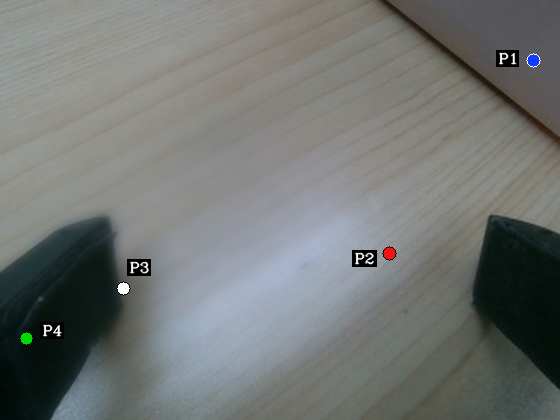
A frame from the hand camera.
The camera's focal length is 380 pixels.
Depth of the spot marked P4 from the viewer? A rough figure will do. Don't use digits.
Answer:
five centimetres
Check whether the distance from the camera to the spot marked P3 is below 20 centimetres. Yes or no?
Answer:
yes
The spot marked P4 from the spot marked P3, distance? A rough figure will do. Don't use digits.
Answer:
four centimetres
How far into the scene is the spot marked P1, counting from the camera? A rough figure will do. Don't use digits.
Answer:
twelve centimetres
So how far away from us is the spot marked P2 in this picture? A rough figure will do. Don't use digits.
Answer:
eleven centimetres
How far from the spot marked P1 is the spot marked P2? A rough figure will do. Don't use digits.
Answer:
eight centimetres
